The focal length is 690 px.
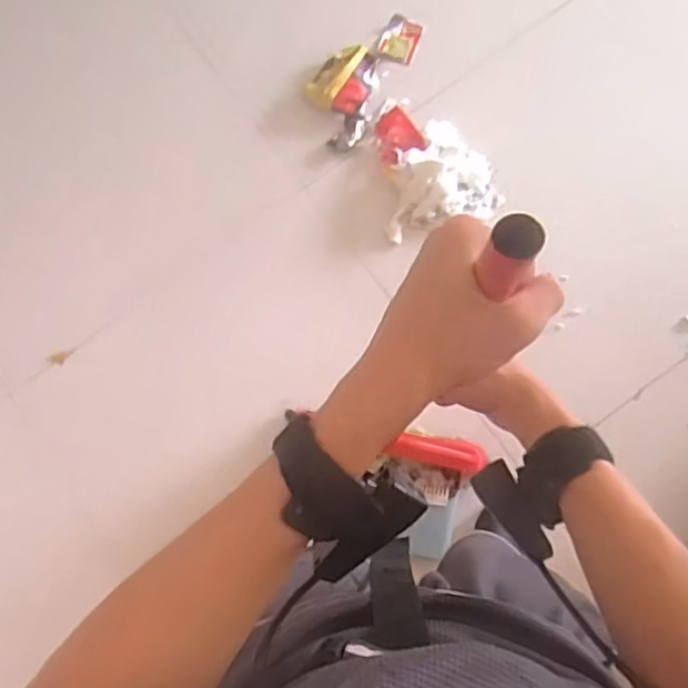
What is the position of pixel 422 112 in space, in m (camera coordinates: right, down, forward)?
(0.184, -0.546, 1.636)

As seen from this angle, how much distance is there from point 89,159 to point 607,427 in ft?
4.556

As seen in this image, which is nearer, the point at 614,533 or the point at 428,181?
the point at 614,533

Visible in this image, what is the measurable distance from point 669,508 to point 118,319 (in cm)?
132.4

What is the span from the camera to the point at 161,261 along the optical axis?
5.945 ft

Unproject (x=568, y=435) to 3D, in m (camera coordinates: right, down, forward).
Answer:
(0.152, 0.062, 0.470)

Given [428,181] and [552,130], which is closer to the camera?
[428,181]

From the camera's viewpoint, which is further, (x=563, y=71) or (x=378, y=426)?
(x=563, y=71)

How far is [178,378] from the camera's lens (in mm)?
1737

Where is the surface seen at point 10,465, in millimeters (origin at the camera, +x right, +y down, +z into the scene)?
(-743, 271, 1546)

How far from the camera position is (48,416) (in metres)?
1.574

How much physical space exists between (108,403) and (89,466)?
0.159m

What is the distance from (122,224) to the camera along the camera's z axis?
1.760 m

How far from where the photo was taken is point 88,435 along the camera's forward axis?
5.215ft

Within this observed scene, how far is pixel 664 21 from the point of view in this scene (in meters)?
1.736

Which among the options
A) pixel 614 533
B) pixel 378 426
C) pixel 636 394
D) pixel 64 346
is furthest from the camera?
pixel 64 346

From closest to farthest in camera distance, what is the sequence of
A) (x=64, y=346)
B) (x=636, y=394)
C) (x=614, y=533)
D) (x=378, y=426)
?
(x=378, y=426), (x=614, y=533), (x=636, y=394), (x=64, y=346)

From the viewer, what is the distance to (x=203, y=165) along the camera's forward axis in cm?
176.5

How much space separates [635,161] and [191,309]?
1.159m

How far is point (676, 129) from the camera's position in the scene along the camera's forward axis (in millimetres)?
1684

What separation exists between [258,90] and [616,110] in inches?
35.08

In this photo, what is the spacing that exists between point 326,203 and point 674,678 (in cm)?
137.8

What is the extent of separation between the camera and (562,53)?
5.607 ft
